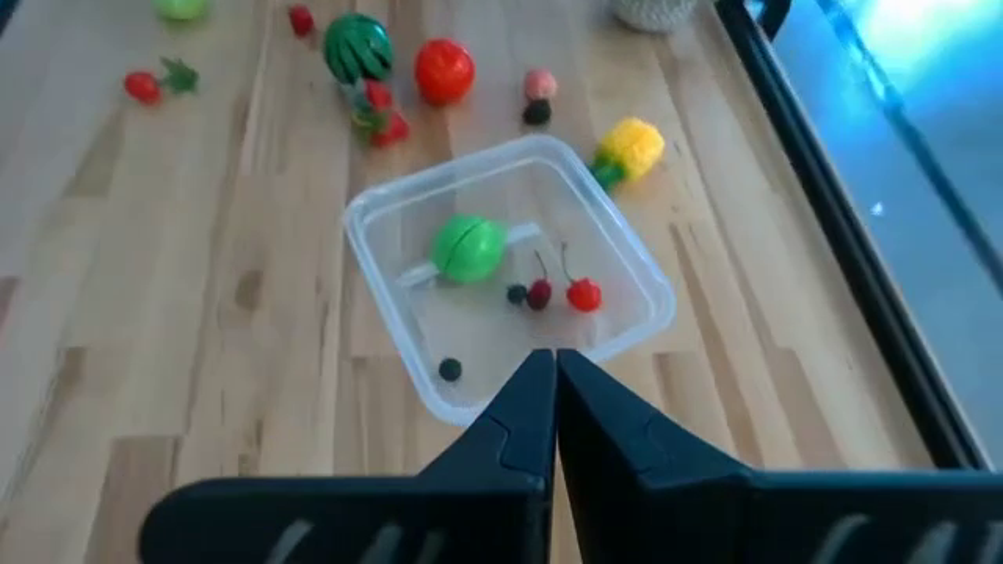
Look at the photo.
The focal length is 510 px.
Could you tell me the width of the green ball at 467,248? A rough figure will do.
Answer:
48 millimeters
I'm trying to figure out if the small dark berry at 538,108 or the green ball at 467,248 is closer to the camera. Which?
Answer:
the green ball
